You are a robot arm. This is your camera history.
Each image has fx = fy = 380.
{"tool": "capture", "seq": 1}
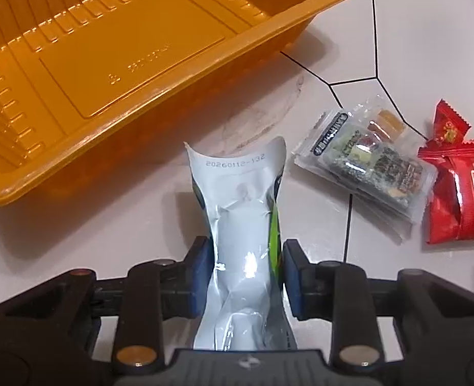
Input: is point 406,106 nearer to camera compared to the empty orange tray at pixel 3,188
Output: No.
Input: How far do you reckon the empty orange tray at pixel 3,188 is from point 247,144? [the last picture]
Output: 149 millimetres.
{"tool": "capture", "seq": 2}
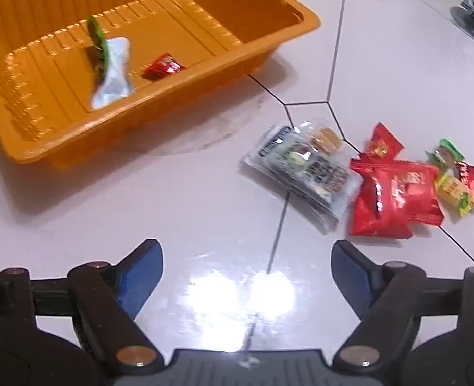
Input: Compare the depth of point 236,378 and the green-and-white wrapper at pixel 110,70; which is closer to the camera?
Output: Point 236,378.
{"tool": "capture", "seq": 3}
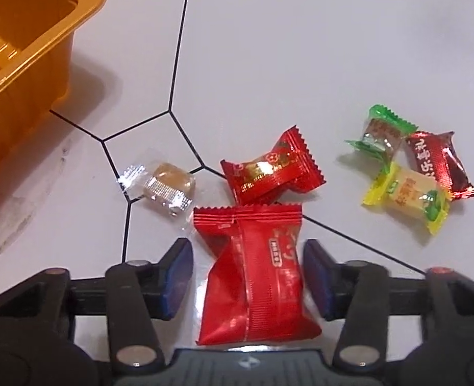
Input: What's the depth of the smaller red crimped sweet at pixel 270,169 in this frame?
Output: 186 millimetres.
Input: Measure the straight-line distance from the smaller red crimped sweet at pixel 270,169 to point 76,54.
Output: 172 millimetres.
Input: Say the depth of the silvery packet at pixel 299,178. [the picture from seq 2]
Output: 274 millimetres.
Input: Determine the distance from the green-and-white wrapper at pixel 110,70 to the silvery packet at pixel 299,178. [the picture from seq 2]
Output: 174 millimetres.
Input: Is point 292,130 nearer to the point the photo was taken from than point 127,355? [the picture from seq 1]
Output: No.
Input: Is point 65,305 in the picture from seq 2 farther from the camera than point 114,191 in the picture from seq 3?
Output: No.
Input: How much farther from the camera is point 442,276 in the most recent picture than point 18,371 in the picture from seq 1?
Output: 35 millimetres.
